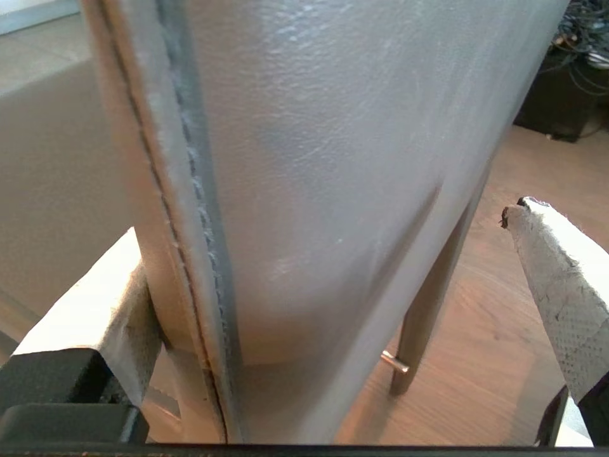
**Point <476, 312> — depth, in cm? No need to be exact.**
Somewhere near 92 centimetres.

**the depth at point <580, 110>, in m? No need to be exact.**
1.30 metres from the camera.

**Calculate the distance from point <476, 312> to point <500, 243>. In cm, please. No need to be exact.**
~25 centimetres

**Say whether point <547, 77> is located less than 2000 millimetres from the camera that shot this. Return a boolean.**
True

